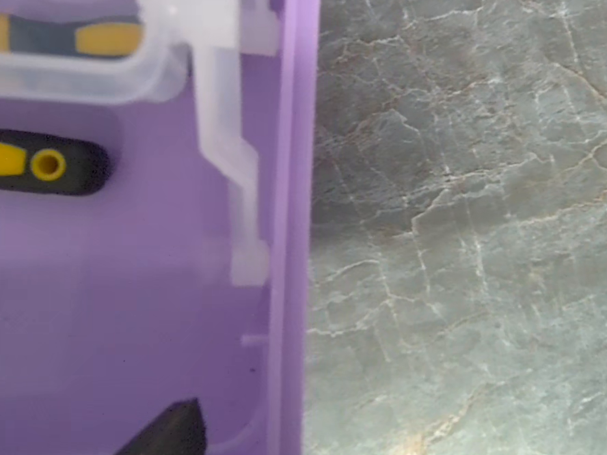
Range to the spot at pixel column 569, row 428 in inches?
6.5
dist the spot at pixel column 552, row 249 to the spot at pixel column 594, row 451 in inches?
2.9
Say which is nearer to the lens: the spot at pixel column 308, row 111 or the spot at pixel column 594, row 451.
spot at pixel column 308, row 111
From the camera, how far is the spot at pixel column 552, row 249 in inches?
6.4
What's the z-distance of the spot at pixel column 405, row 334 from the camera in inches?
6.4
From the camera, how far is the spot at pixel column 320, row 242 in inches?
6.4
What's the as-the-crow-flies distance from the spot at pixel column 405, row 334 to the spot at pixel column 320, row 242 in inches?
1.7
